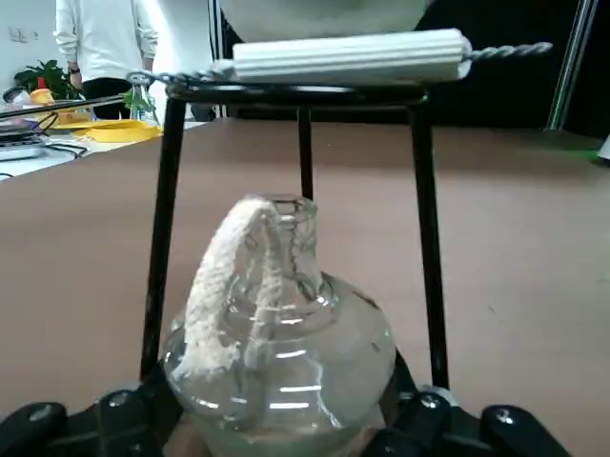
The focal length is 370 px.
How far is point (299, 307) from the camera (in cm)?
11.4
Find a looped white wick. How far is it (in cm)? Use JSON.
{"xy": [214, 296], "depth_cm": 10.5}
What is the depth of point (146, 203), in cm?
40.8
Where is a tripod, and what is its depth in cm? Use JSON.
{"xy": [429, 248], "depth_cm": 10.8}
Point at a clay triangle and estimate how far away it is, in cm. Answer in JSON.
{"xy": [353, 57], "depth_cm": 9.0}
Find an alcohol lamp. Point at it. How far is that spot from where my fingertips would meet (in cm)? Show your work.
Where the fingertips would meet: at (287, 353), depth: about 15.6 cm
Alcohol lamp: at (287, 372), depth: about 10.4 cm
Ahead = object depth - fingertip depth = 10.4 - 15.6 = -5.2 cm
Right of the fingertips: about 0.3 cm
Down from the fingertips: about -1.1 cm
Total distance = sqrt(ahead^2 + right^2 + down^2) = sqrt((-5.2)^2 + 0.3^2 + (-1.1)^2) = 5.3 cm
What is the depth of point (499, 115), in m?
1.240
